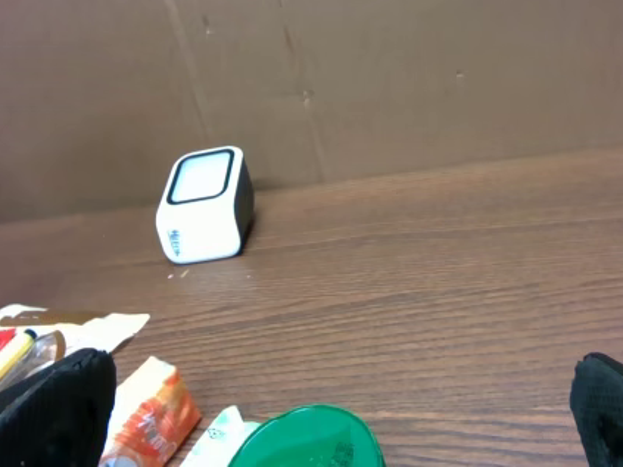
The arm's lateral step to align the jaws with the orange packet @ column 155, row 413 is 4.6 inches to the left.
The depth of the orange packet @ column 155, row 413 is 11.4 inches.
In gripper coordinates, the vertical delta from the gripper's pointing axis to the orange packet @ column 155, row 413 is 6.6 inches down.
